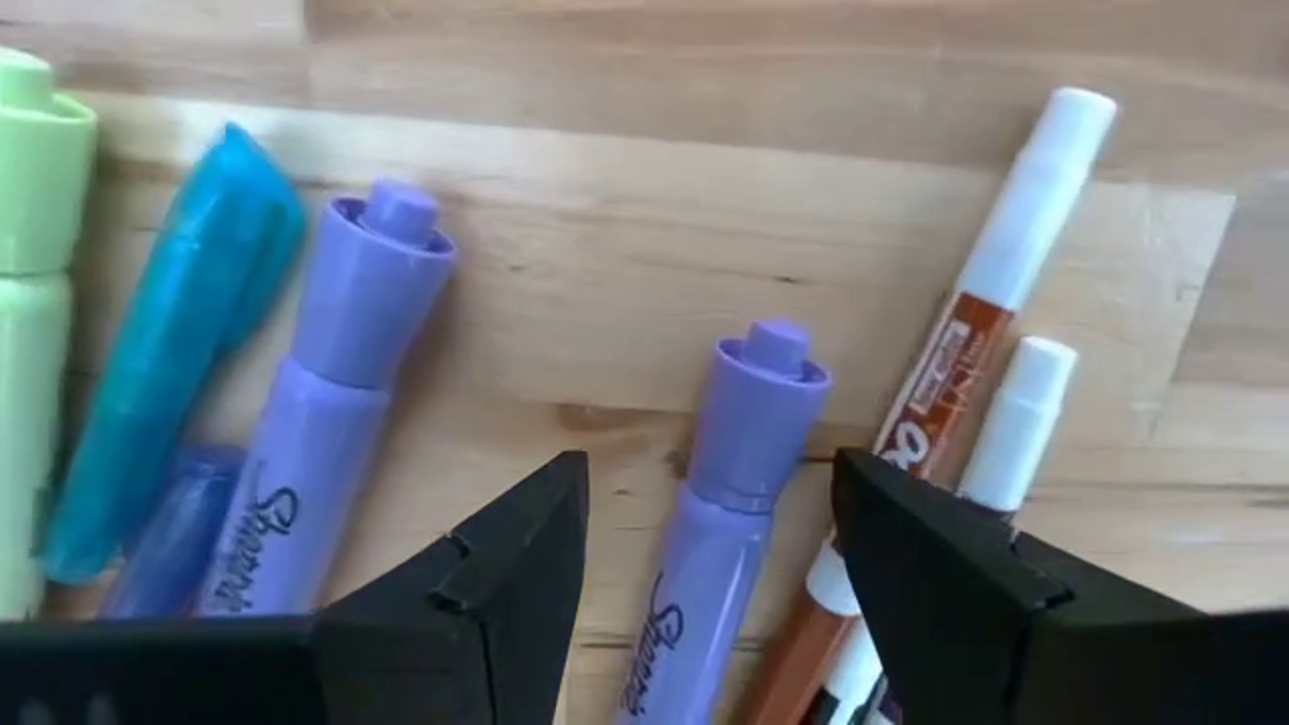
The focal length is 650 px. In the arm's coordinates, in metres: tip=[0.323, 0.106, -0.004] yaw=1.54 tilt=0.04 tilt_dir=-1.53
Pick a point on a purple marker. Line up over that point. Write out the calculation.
Purple marker: pixel (744, 454)
Where the gripper would land: (717, 476)
Gap right in the image ~ 0.003 m
Gap up in the image ~ 0.006 m
Image right, in the arm's axes = (cos(yaw), sin(yaw)) = (cos(1.54), sin(1.54)) = (0.031, 1.000)
Image up, in the arm's axes = (-sin(yaw), cos(yaw)) = (-1.000, 0.031)
Move = gap right * image right + gap up * image up = 0.003 * (0.031, 1.000) + 0.006 * (-1.000, 0.031) = (-0.006, 0.003) m
New position = tip + move = (0.323, 0.106) + (-0.006, 0.003) = (0.317, 0.109) m
Length of the move = sqrt((-0.006)**2 + 0.003**2) = 0.007 m
Already lined up (within 0.02 m)? 0.007 < 0.02, so yes
